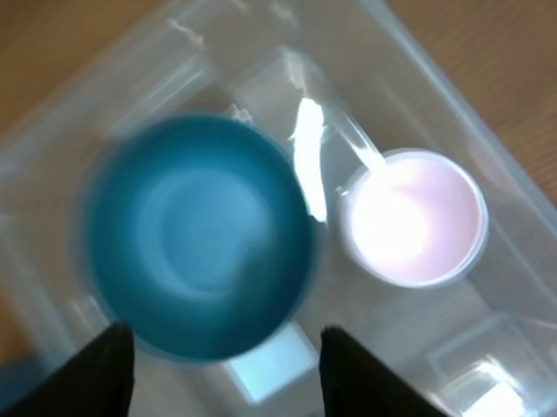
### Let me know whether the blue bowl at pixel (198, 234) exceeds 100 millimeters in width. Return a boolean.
True

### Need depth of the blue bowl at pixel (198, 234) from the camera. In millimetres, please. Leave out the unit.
335

